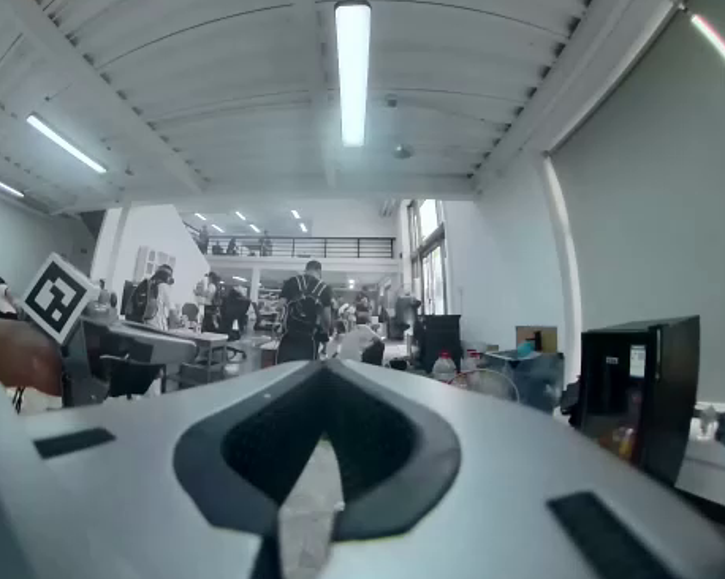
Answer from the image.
Question: The spot at pixel (149, 90) to the spot at pixel (170, 154), how far?
A) 92 centimetres B) 189 centimetres
Answer: A) 92 centimetres

Question: Determine whether the spot at pixel (475, 81) is located at a distance greater than 70 centimetres from the camera.
A) No B) Yes
Answer: B) Yes

Question: Which has the larger depth value, the spot at pixel (192, 171) or the spot at pixel (486, 358)?
A) the spot at pixel (486, 358) B) the spot at pixel (192, 171)
Answer: B) the spot at pixel (192, 171)

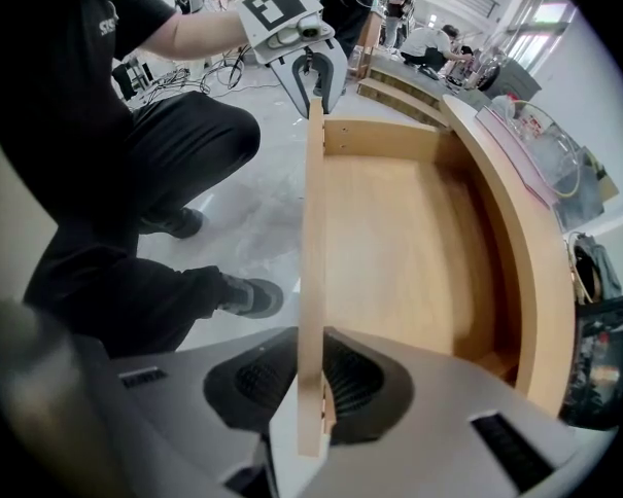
Question: The spot at pixel (452, 288) to the spot at pixel (365, 110), how far?
A) 193 centimetres B) 129 centimetres C) 87 centimetres
Answer: B) 129 centimetres

Question: Determine whether the spot at pixel (365, 110) is located at a distance greater than 60 centimetres from the camera.
A) Yes B) No
Answer: A) Yes

Question: Which has the larger depth value, the spot at pixel (338, 271) or the spot at pixel (327, 152)?
A) the spot at pixel (338, 271) B) the spot at pixel (327, 152)
Answer: B) the spot at pixel (327, 152)

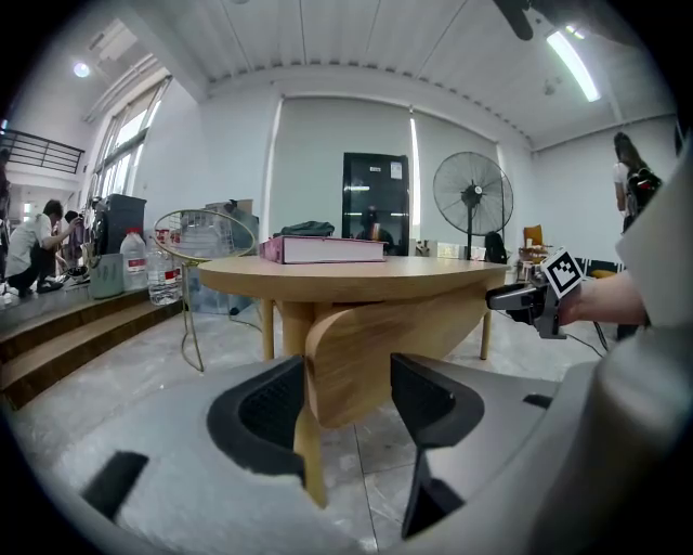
Question: The spot at pixel (305, 199) to the spot at pixel (361, 222), how far?
A) 111 centimetres B) 29 centimetres C) 57 centimetres D) 15 centimetres
Answer: A) 111 centimetres

Question: Determine whether the spot at pixel (412, 173) is located at a distance greater than 250 centimetres from the camera.
A) No B) Yes
Answer: A) No

Question: Which has the larger depth value, the spot at pixel (361, 222) or the spot at pixel (195, 304)?
A) the spot at pixel (195, 304) B) the spot at pixel (361, 222)
Answer: A) the spot at pixel (195, 304)

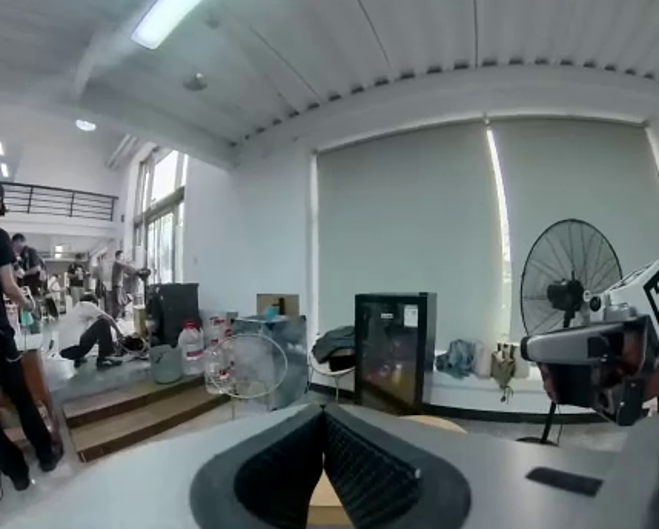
Question: The spot at pixel (486, 160) to the spot at pixel (417, 391), how far?
A) 196 centimetres B) 323 centimetres
Answer: A) 196 centimetres

Question: Determine whether the spot at pixel (347, 229) is located at a distance greater than 400 centimetres from the camera.
A) No B) Yes
Answer: A) No

Question: Which has the larger depth value, the spot at pixel (395, 159) or the spot at pixel (429, 94)?
A) the spot at pixel (429, 94) B) the spot at pixel (395, 159)
Answer: B) the spot at pixel (395, 159)

